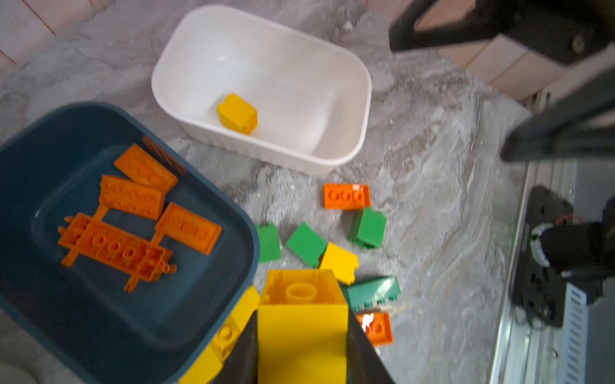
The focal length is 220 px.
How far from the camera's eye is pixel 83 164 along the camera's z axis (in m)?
0.248

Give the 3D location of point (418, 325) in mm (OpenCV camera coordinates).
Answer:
(150, 152, 274)

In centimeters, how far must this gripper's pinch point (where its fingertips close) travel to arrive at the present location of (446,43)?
18.3

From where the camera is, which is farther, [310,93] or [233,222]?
[310,93]

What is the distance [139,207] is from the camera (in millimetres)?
239

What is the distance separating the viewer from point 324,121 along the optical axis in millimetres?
328

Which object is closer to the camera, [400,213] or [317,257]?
[317,257]

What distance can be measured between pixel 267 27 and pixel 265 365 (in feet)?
1.100

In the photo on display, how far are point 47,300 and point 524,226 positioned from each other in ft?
1.950

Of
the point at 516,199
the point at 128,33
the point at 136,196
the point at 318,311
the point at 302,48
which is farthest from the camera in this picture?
the point at 516,199

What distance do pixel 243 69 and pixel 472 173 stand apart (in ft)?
1.299

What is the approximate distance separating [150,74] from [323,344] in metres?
0.380

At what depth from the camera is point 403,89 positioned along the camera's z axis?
1.235 feet

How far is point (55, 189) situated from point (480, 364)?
0.543 meters

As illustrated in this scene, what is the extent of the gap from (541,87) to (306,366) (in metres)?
0.666

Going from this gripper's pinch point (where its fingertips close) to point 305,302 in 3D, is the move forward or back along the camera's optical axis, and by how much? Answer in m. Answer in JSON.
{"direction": "back", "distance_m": 0.017}

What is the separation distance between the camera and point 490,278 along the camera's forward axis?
1.012 feet

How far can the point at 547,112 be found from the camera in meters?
0.074

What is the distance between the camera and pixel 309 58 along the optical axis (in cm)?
30.5

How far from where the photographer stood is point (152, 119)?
28.6cm

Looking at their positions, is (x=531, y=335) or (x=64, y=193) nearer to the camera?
(x=64, y=193)

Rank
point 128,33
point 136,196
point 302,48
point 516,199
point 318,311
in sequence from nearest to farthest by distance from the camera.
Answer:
point 318,311, point 136,196, point 302,48, point 128,33, point 516,199

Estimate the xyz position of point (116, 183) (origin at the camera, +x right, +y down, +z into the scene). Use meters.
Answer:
(-0.202, -0.015, 0.236)

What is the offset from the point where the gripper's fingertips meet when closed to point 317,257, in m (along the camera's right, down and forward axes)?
(0.020, 0.013, 0.152)

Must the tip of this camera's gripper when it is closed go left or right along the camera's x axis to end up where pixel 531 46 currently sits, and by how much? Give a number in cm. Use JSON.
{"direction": "right", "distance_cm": 14.1}

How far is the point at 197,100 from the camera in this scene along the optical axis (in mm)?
297

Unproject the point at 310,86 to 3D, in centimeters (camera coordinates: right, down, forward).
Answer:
(1.4, -16.4, 33.7)
